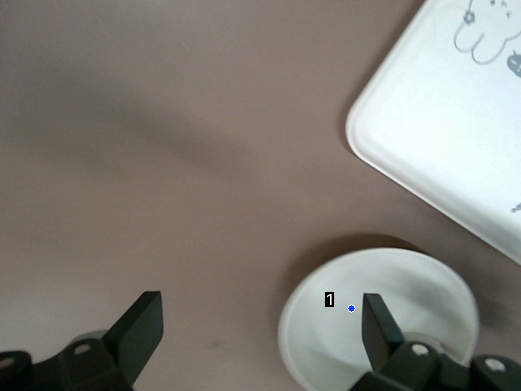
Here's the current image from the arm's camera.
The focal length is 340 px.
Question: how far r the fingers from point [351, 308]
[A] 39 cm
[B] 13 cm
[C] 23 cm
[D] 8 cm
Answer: C

